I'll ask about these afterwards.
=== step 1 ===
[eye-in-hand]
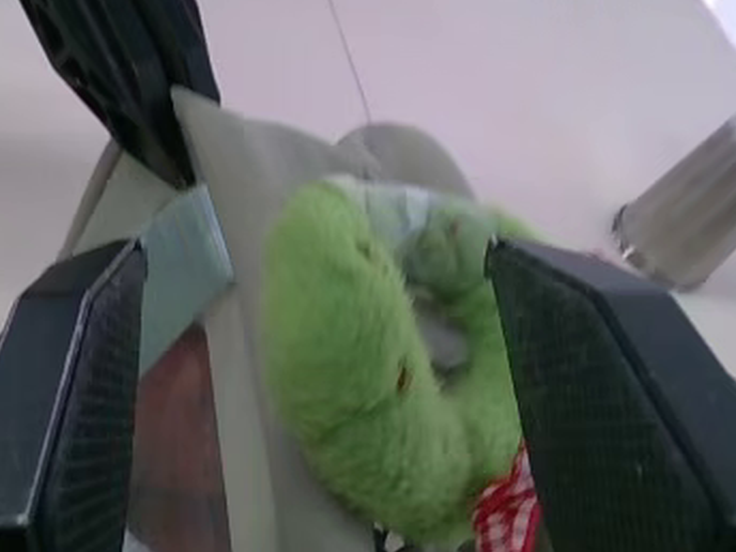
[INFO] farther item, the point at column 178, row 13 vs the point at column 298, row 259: The point at column 178, row 13
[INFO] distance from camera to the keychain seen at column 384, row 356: 12.2 centimeters
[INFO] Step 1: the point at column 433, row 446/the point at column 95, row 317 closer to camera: The point at column 95, row 317
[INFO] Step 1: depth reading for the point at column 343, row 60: 50.8 centimeters
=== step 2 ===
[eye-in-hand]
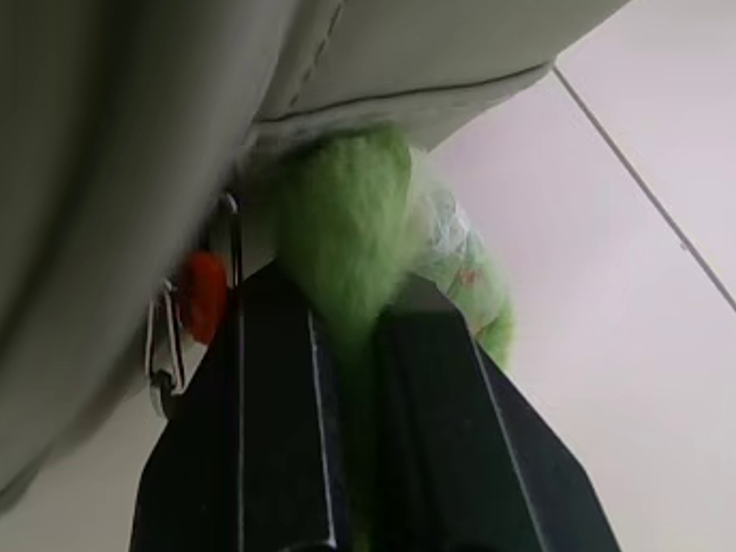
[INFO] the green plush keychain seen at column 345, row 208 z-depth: 8.0 centimeters
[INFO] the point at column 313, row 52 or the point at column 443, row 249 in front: The point at column 313, row 52
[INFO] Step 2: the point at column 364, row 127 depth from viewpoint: 8.7 centimeters
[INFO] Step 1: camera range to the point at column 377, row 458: 12.6 centimeters
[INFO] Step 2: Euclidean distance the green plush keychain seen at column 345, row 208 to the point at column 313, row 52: 1.5 centimeters
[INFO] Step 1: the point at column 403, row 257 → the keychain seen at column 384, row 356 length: 2.4 centimeters
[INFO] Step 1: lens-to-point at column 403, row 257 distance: 14.1 centimeters
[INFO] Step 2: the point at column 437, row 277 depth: 9.2 centimeters
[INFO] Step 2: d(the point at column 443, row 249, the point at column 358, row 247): 1.7 centimeters
